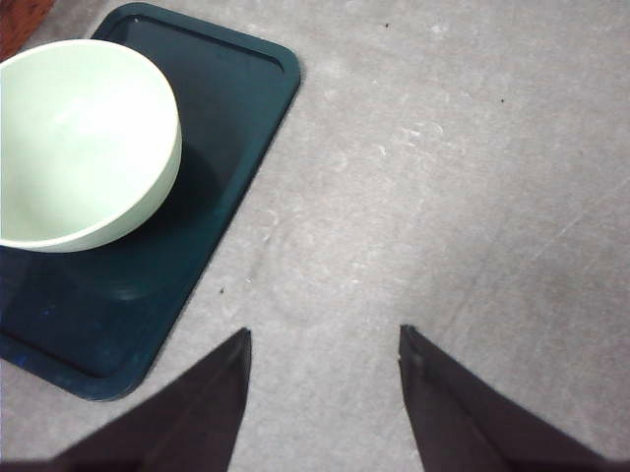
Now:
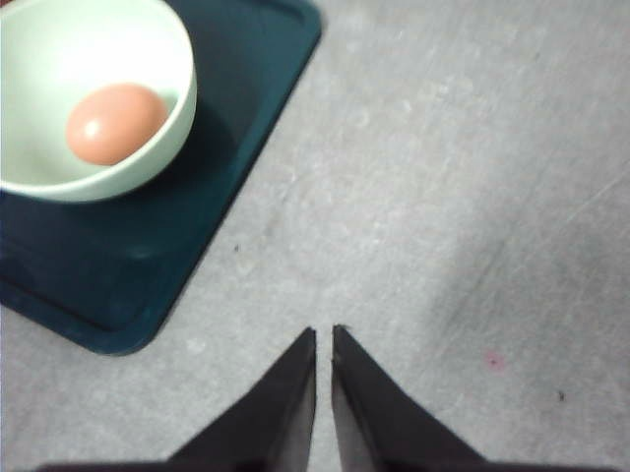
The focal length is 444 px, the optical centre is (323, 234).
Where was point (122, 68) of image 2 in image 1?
[109, 119]
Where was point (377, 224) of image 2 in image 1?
[356, 264]
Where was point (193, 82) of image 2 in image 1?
[178, 136]
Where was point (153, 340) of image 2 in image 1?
[141, 385]
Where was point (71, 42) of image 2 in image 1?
[59, 96]
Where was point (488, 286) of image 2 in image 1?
[462, 322]
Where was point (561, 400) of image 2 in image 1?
hidden
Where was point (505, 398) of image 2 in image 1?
hidden
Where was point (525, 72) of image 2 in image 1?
[491, 116]
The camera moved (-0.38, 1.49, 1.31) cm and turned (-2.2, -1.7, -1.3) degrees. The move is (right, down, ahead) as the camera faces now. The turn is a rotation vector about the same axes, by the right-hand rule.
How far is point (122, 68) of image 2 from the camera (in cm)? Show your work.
Match in image 1: (109, 119)
Lens distortion: small
Without the rotation = (109, 119) rotated by (2.2, 1.7, 1.3) degrees = (126, 98)
Disparity in y = 98 - 68 = 30 px
Pixels from centre = 98 - 234 = -136 px
Depth = (focal length * move down - pixels from centre * move ahead) / disparity = (444 * 1.49 - (-136) * 1.31) / 30 = (661.56 - (-178.16)) / 30 = 839.72 / 30 = 28.0 cm
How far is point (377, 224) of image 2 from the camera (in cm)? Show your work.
Match in image 1: (356, 264)
Lens distortion: small
Without the rotation = (356, 264) rotated by (2.2, 1.7, 1.3) degrees = (369, 248)
Disparity in y = 248 - 224 = 24 px
Pixels from centre = 248 - 234 = 14 px
Depth = (focal length * move down - pixels from centre * move ahead) / disparity = (444 * 1.49 - 14 * 1.31) / 24 = (661.56 - 18.34) / 24 = 643.22 / 24 = 26.8 cm
